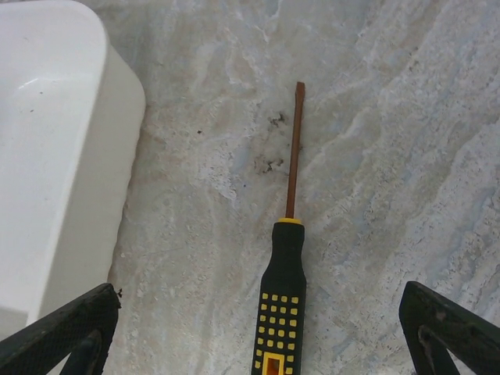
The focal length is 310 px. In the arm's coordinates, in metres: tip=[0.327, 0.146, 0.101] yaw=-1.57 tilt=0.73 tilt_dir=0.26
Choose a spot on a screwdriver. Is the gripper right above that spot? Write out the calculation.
Screwdriver: pixel (282, 298)
Spot straight below the gripper: (288, 285)
Offset right in the image ≈ -0.003 m
Offset up in the image ≈ -0.007 m
Image right, in the arm's axes = (cos(yaw), sin(yaw)) = (cos(-1.57), sin(-1.57)) = (0.001, -1.000)
Image up, in the arm's axes = (-sin(yaw), cos(yaw)) = (1.000, 0.001)
Move = offset right * image right + offset up * image up = -0.003 * (0.001, -1.000) + (-0.007) * (1.000, 0.001) = (-0.007, 0.003) m
Target = tip + move = (0.327, 0.146) + (-0.007, 0.003) = (0.320, 0.149) m
Length of the move = sqrt((-0.007)^2 + 0.003^2) = 0.008 m
Lined up (within 0.02 m)? 0.008 < 0.02, so yes
